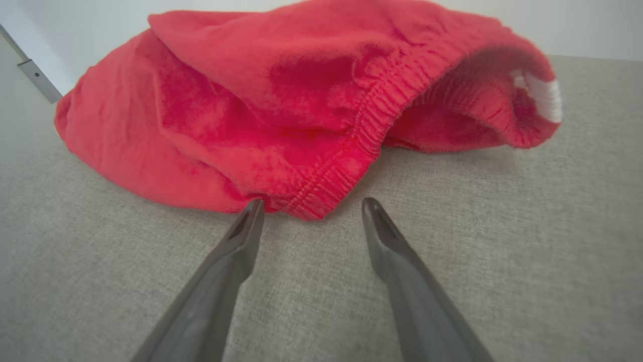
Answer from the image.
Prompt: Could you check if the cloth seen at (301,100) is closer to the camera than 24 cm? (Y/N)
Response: Y

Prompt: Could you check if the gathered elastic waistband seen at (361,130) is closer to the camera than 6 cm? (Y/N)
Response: N

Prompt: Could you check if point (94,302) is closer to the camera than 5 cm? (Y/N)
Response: N

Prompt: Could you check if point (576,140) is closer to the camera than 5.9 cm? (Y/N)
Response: N

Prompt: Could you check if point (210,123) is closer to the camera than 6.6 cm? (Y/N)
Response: N

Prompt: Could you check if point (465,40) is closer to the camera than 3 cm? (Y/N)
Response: N

